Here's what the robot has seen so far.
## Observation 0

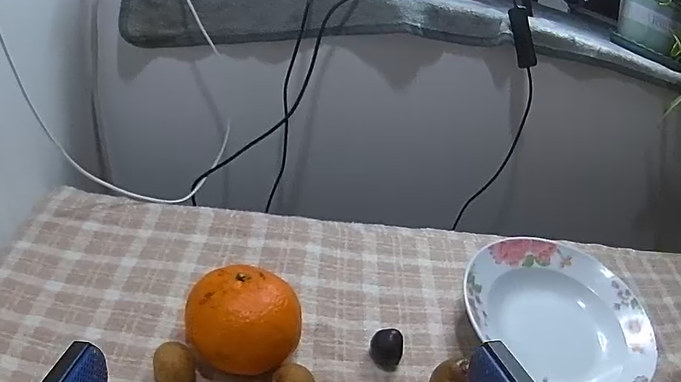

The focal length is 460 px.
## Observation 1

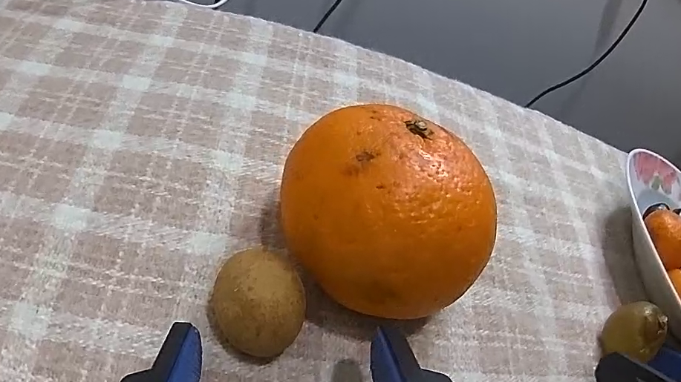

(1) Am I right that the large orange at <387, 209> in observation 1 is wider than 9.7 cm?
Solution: nope
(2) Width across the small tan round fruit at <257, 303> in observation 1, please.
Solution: 2.7 cm
